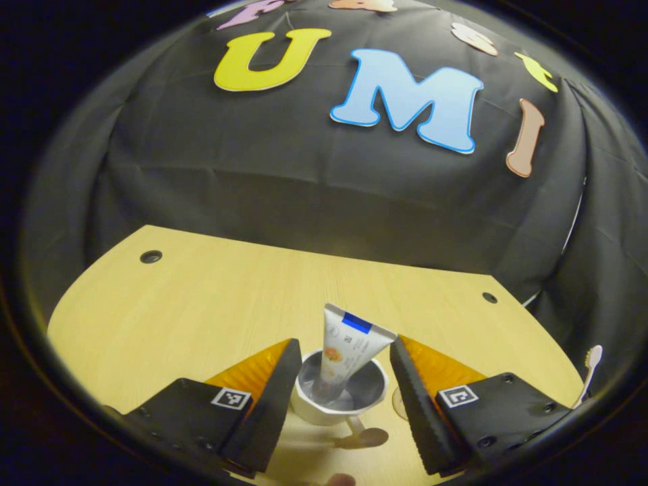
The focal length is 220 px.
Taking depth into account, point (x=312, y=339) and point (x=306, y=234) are 348 mm apart.
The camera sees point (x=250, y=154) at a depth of 484 mm.
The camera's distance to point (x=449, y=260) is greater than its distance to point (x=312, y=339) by 334 mm.
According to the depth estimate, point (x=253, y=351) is 255 mm from the camera.
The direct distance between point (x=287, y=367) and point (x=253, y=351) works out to 191 mm.
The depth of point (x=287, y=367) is 105 mm.
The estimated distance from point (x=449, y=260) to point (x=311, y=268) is 467 mm.
